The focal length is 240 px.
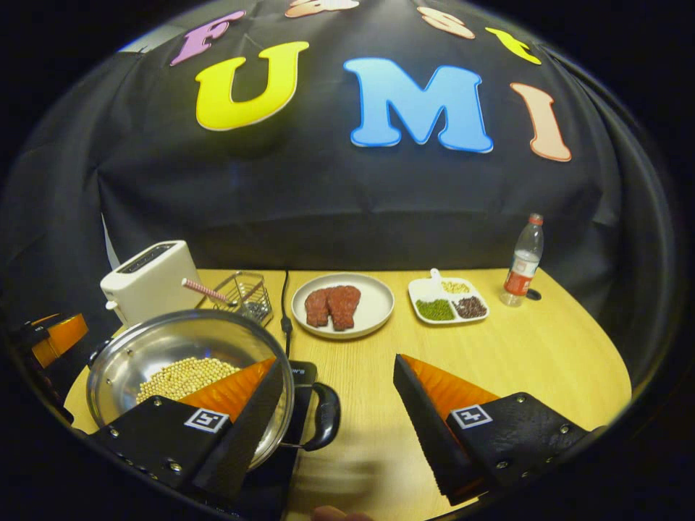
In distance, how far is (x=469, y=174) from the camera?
448 millimetres

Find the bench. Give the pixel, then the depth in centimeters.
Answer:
[522,348], 31.1 centimeters

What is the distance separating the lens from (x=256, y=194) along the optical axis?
50.5cm

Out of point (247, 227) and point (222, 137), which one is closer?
point (222, 137)

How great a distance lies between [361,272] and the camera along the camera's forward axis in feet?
2.013

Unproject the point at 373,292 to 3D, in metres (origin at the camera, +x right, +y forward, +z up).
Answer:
(0.056, 0.496, -0.079)

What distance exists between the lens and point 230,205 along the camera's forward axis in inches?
20.56

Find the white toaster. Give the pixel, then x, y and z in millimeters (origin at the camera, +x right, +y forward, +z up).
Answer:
[148,278], at (-363, 306, -36)

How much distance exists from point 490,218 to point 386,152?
324 millimetres

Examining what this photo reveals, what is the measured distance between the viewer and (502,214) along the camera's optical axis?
495 mm

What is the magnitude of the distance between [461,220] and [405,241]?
0.525ft

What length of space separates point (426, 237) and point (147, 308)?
2.112 ft

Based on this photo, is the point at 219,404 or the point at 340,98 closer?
the point at 219,404

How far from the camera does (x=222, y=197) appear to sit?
1.663ft

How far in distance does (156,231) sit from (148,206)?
0.104 m

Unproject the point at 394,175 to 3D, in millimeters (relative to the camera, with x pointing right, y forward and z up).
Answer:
(106, 469, 211)

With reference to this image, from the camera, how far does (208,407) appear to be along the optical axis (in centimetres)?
6.6

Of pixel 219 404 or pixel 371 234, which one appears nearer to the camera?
pixel 219 404

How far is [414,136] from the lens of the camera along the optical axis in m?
0.412
